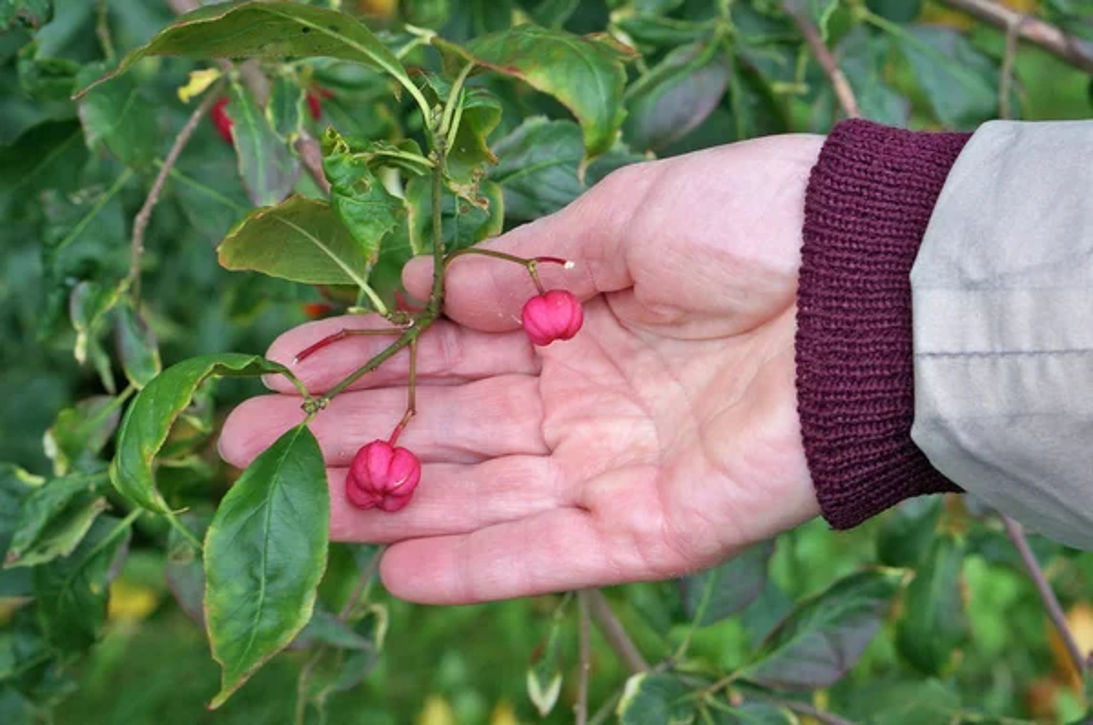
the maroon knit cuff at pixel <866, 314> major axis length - 11 cm
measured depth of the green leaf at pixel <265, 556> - 50 cm
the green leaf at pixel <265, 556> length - 7 cm
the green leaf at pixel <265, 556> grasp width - 3 cm
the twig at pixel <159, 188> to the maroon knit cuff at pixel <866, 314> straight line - 20 cm
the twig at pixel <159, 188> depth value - 57 cm
